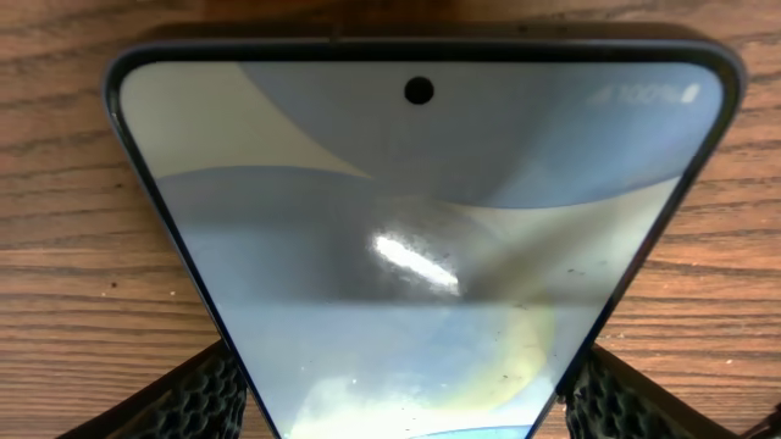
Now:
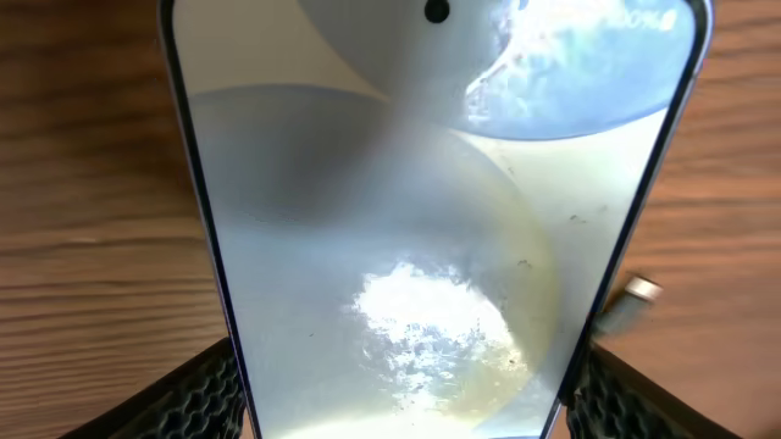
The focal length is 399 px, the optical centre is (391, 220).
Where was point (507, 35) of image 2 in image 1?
moved
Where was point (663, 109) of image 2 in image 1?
moved
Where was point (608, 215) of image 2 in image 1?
moved
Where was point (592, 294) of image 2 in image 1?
moved
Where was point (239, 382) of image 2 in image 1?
on the gripper
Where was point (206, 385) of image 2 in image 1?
on the gripper
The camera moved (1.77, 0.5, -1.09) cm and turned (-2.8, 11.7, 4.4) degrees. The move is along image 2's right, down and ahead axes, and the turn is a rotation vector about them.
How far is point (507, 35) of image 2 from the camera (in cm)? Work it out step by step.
Match in image 1: it moved, so can't triangulate
Depth ≈ 5.3 cm
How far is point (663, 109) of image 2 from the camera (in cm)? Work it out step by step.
Match in image 1: it moved, so can't triangulate
Depth ≈ 5.7 cm
